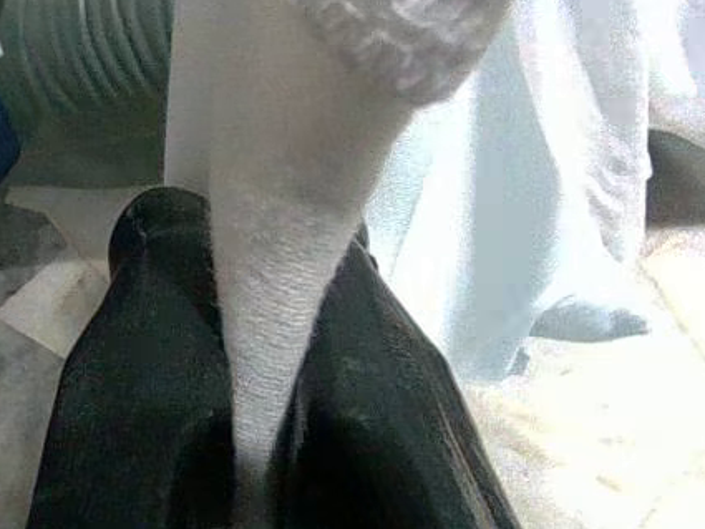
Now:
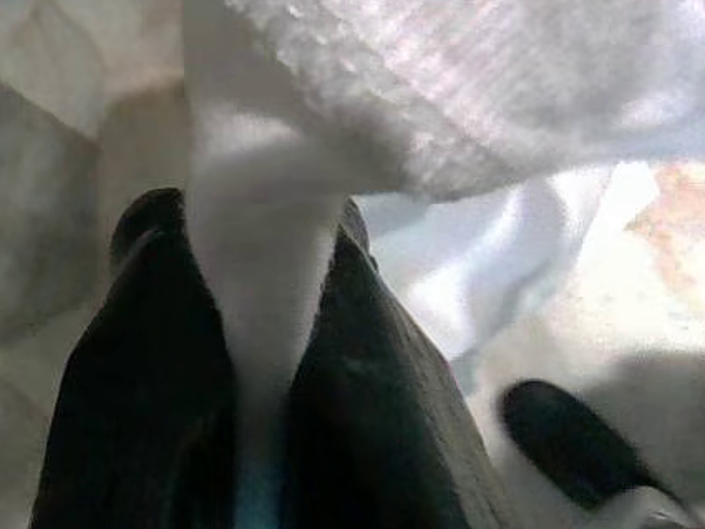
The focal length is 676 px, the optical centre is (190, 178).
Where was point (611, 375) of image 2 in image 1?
out of view
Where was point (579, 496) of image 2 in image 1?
out of view
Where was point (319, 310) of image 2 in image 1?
on the gripper
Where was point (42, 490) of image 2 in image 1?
on the gripper
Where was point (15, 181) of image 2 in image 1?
hidden
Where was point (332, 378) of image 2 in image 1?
on the gripper
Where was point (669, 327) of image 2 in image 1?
out of view
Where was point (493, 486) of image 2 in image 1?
on the gripper
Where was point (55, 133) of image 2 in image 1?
hidden
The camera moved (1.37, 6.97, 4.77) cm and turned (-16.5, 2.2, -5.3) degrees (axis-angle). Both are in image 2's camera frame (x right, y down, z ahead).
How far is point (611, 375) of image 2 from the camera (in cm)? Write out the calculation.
In image 1: out of view, so can't triangulate
Depth ≈ 57.9 cm
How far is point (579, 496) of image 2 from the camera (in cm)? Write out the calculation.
In image 1: out of view, so can't triangulate
Depth ≈ 56.4 cm
